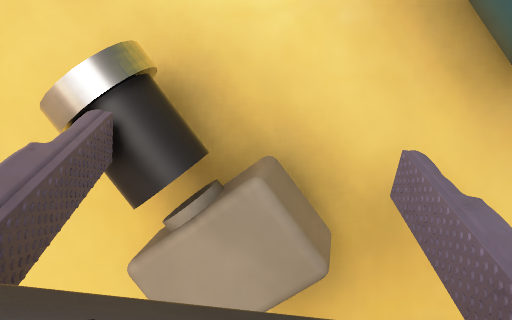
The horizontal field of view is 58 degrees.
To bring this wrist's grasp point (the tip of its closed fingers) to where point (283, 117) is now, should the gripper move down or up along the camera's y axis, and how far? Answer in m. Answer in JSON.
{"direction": "up", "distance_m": 0.023}

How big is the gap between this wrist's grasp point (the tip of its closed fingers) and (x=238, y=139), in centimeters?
7.6

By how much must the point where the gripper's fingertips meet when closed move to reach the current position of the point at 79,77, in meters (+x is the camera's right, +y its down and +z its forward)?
(-0.078, -0.034, -0.006)

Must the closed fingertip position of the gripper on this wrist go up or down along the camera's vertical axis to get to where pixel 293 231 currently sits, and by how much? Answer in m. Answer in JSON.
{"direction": "down", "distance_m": 0.035}

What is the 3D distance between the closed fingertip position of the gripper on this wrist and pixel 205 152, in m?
0.033

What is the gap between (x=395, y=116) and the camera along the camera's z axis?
26.2 centimetres

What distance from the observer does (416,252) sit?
0.919 ft

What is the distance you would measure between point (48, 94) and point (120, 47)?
3.9 centimetres

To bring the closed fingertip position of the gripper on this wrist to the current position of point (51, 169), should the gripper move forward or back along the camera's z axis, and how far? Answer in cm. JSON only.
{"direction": "back", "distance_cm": 6.7}

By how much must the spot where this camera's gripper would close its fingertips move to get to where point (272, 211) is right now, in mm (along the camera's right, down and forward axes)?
(7, 26, 2)

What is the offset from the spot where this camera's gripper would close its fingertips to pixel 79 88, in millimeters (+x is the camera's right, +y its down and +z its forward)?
(-78, -30, -5)

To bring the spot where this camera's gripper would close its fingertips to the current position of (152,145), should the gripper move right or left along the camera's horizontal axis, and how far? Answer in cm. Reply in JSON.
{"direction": "left", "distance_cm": 4.8}

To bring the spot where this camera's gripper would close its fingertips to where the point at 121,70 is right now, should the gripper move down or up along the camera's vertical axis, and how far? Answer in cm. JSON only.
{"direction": "up", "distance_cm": 3.9}

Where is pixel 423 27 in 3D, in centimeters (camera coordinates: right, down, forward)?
(9.0, -7.1, 24.7)

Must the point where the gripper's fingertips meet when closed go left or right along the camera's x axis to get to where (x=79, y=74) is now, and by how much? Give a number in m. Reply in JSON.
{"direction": "left", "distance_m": 0.078}

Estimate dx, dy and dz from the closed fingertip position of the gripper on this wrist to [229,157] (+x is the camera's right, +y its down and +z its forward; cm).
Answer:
(-1.7, 0.0, 7.8)

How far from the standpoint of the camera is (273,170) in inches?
9.12

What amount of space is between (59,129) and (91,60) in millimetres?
38

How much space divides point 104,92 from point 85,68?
13 mm

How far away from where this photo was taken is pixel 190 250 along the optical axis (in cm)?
22.3
